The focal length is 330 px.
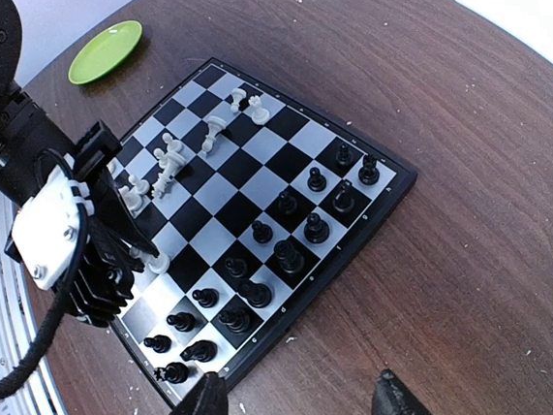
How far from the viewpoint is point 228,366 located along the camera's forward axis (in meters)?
0.226

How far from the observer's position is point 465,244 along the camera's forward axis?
0.786 feet

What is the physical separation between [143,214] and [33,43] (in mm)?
601

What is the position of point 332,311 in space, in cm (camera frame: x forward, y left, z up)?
(24.3, -4.3, -8.0)

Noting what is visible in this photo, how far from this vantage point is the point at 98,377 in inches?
10.14

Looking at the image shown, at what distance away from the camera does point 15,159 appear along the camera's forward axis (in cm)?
14.5

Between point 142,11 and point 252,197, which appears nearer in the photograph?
point 252,197

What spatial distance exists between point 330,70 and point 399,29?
119mm

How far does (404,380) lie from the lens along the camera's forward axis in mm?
209

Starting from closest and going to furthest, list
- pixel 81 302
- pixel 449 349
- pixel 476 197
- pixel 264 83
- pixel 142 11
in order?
pixel 81 302 → pixel 449 349 → pixel 476 197 → pixel 264 83 → pixel 142 11

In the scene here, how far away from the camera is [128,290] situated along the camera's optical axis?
12.8cm

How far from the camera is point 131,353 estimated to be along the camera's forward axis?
0.246m

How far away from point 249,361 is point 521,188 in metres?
0.280

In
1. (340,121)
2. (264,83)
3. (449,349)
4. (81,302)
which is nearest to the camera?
(81,302)

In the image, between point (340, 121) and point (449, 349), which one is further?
point (340, 121)

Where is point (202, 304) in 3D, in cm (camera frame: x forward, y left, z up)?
(24.3, 5.7, -7.5)

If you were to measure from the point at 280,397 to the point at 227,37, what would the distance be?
17.06 inches

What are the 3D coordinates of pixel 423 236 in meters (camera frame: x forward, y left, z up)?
(0.251, -0.120, -0.023)

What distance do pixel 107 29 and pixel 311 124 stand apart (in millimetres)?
468

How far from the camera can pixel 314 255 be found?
0.247 meters

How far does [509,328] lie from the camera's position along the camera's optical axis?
0.203 m

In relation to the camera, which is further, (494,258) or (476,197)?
(476,197)

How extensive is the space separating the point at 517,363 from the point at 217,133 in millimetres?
336
